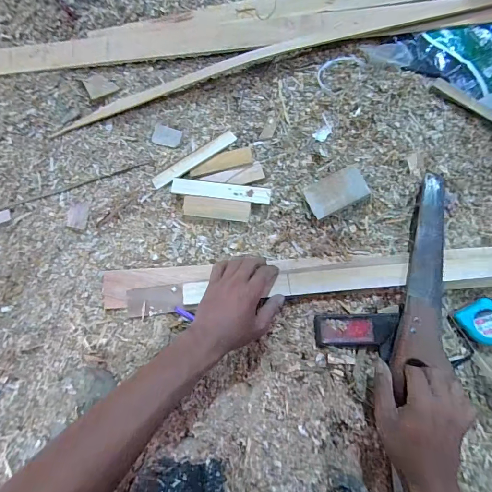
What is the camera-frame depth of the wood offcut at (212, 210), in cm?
50.2
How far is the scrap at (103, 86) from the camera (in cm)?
57.4
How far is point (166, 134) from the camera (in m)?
0.550
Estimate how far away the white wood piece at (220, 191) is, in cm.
51.0
